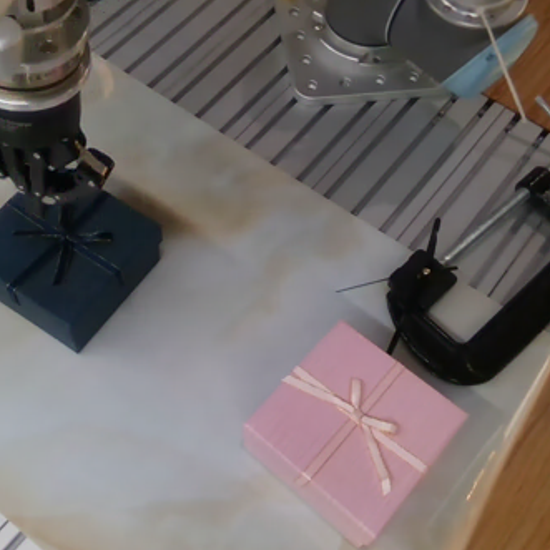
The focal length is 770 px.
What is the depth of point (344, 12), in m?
0.96
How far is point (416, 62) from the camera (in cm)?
92.5
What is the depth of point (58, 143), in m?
0.56
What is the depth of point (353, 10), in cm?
95.3
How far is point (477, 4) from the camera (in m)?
0.81
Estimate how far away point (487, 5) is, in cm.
80.9
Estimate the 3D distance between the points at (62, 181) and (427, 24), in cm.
49.3
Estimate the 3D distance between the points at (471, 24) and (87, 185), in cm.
49.1
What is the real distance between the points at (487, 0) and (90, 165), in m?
0.49
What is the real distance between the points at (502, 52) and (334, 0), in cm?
23.1
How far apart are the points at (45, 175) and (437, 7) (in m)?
0.50
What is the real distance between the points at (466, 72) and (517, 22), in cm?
7.2
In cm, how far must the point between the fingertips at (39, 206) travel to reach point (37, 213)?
1.5
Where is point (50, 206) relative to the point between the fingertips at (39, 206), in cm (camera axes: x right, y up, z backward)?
1.4, -0.2, 1.8
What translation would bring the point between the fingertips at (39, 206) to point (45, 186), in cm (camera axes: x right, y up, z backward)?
1.7, 1.1, 5.3
